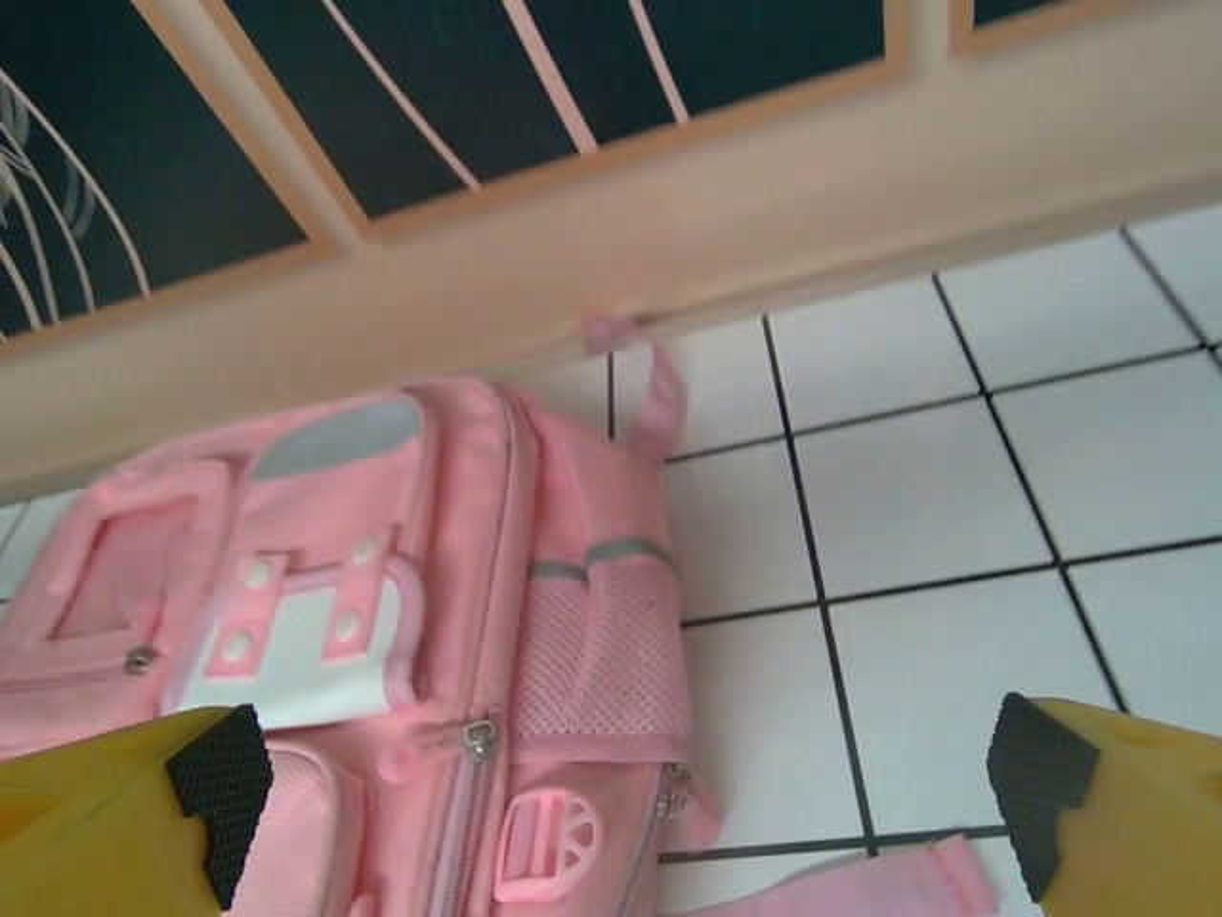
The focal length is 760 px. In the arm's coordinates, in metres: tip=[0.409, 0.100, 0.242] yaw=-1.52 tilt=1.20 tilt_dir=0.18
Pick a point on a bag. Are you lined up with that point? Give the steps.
Bag: pixel (422, 572)
Going straight down, the gripper lands: below the image
Gap right in the image ≈ -0.126 m
Gap up in the image ≈ 0.134 m
Image right, in the arm's axes = (cos(yaw), sin(yaw)) = (cos(-1.52), sin(-1.52)) = (0.051, -0.999)
Image up, in the arm's axes = (-sin(yaw), cos(yaw)) = (0.999, 0.051)
Move = gap right * image right + gap up * image up = -0.126 * (0.051, -0.999) + 0.134 * (0.999, 0.051) = (0.127, 0.133) m
Target = tip + move = (0.409, 0.100) + (0.127, 0.133) = (0.536, 0.233) m
Distance to move = sqrt(0.127^2 + 0.133^2) = 0.184 m
Lined up (within 0.02 m)? 0.184 >= 0.02, so no
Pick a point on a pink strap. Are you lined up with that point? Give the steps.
Pink strap: pixel (655, 434)
Going straight down, the gripper lands: below the image
Gap right in the image ≈ -0.049 m
Gap up in the image ≈ 0.264 m
Image right, in the arm's axes = (cos(yaw), sin(yaw)) = (cos(-1.52), sin(-1.52)) = (0.051, -0.999)
Image up, in the arm's axes = (-sin(yaw), cos(yaw)) = (0.999, 0.051)
Move = gap right * image right + gap up * image up = -0.049 * (0.051, -0.999) + 0.264 * (0.999, 0.051) = (0.261, 0.062) m
Target = tip + move = (0.409, 0.100) + (0.261, 0.062) = (0.670, 0.162) m
Distance to move = sqrt(0.261^2 + 0.062^2) = 0.268 m
Lined up (within 0.02 m)? 0.268 >= 0.02, so no
